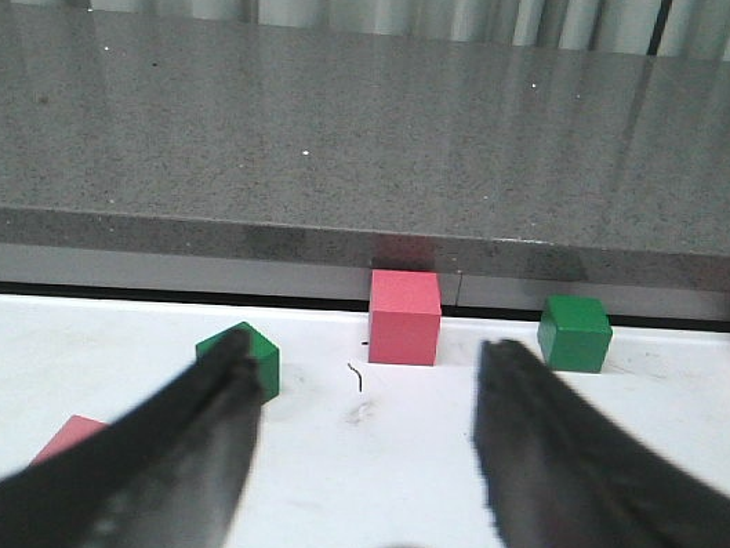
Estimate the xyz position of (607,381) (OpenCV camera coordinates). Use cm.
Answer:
(21.6, 9.5, 60.9)

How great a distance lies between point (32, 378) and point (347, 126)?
1.392 feet

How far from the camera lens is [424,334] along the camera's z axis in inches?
23.14

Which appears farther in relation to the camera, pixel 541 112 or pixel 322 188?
pixel 541 112

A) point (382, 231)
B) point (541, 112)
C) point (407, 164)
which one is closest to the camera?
point (382, 231)

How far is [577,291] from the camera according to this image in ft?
2.12

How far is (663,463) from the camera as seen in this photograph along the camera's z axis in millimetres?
83

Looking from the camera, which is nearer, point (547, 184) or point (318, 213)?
point (318, 213)

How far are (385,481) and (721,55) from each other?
1020 millimetres

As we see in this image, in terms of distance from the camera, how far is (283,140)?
0.75m

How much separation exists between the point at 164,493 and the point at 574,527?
0.05 metres

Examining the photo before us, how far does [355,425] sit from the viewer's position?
1.803ft

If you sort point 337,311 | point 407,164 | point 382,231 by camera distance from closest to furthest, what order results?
point 382,231 < point 337,311 < point 407,164

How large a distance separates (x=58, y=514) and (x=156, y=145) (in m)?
0.70

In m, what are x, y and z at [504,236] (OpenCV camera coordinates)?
(0.128, -0.034, 0.617)

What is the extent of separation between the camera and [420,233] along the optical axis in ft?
2.00

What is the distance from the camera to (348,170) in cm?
70.3

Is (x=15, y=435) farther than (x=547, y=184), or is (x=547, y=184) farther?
(x=547, y=184)

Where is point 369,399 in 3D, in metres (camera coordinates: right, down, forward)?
(0.004, 0.104, 0.574)

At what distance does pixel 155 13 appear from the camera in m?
1.14

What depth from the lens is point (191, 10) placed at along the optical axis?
1131 mm

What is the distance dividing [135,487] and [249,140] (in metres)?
0.70

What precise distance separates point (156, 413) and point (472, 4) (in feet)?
3.71
